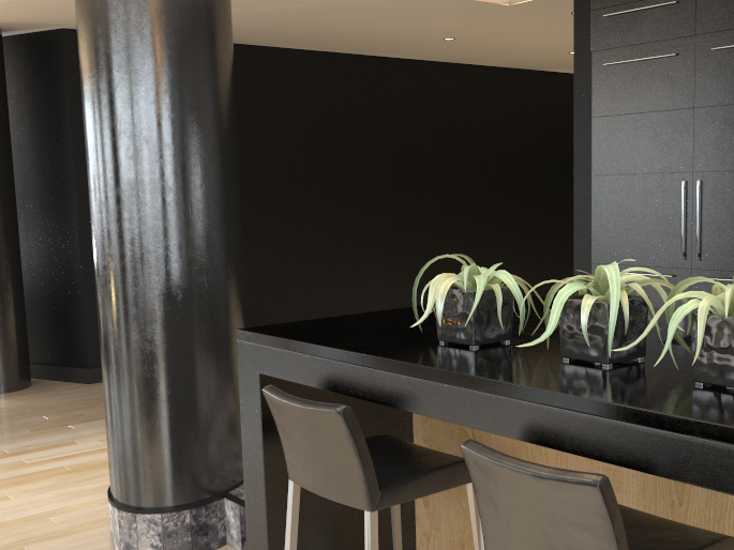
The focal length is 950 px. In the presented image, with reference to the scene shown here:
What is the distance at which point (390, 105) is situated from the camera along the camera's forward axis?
9.26 metres

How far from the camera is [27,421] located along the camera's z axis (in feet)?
21.0

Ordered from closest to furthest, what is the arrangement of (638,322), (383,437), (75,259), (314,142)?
(638,322) < (383,437) < (75,259) < (314,142)

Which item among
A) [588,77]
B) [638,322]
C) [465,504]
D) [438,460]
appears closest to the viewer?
[638,322]

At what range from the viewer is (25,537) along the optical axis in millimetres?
4179

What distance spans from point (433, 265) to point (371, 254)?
32.1 inches

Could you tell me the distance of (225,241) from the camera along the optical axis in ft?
13.1

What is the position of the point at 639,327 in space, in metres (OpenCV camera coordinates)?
(0.62, 0.12, 2.14)

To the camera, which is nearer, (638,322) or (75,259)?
(638,322)

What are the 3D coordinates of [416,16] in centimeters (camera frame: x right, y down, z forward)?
(37, -191, 711)

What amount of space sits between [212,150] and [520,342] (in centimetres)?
190

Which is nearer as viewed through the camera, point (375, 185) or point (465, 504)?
point (465, 504)

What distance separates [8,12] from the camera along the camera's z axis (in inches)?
265

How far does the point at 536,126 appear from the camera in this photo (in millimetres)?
10504

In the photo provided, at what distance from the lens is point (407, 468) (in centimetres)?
250

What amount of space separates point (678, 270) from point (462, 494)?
274 cm

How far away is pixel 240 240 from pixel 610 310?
7.94 feet

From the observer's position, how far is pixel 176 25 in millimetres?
3725

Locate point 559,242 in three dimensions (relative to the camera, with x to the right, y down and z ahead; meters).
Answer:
(2.23, -0.38, 10.85)

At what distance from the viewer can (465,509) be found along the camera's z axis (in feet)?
9.75

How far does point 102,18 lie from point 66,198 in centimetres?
410

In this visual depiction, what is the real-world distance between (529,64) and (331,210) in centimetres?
284

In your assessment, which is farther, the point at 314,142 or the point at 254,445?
the point at 314,142
